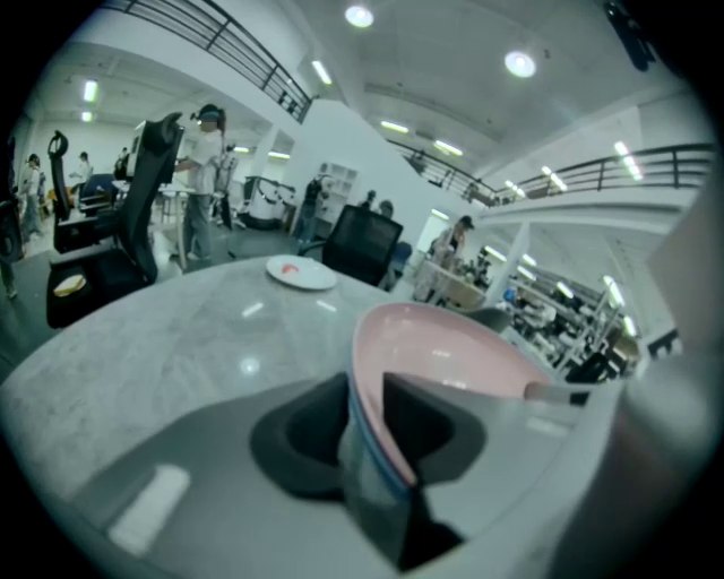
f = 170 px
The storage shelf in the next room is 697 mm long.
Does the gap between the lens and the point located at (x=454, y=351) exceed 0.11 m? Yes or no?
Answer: yes
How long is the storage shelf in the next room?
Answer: The storage shelf in the next room is 697 mm long.
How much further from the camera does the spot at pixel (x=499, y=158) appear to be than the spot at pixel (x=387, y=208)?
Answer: That's about 0.56 m.
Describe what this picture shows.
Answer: A gripper holds the rim of a pink bowl above a round grey table, with office chairs and people in a large, bright indoor workspace behind it.
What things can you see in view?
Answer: I can see a pink bowl, a white plate, a table, black office chairs, several people, railings and ceiling lights.
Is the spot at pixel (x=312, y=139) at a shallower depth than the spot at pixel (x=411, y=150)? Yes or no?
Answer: yes
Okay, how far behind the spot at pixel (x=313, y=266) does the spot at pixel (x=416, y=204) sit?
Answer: The gap is 3.09 m.
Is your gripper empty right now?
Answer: No, my gripper is holding a bowl by its rim.
